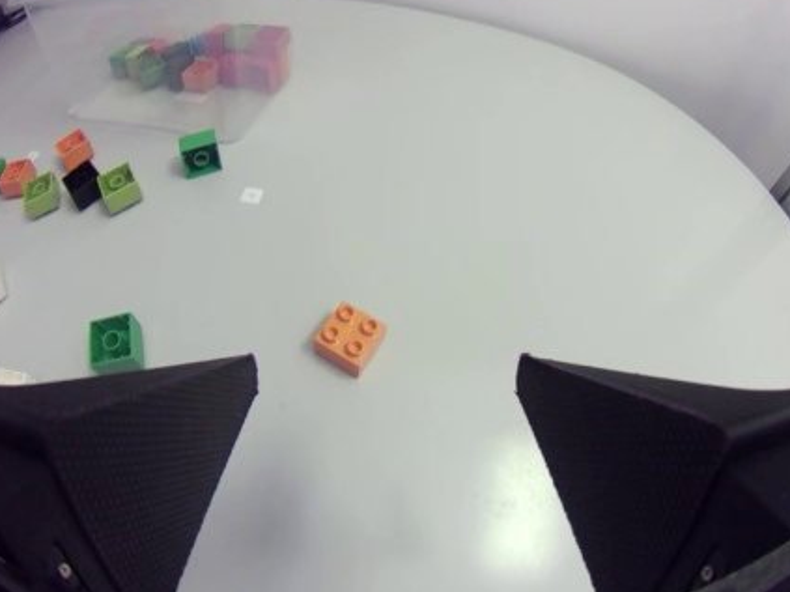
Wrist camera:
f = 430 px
Prompt: Set the gripper width for the orange duplo brick at (348, 337): how wide is it?
Response: 3.3 cm

Prompt: What's the distance between the container at (167, 53) and the orange duplo brick at (348, 337)?
Response: 25.8 cm

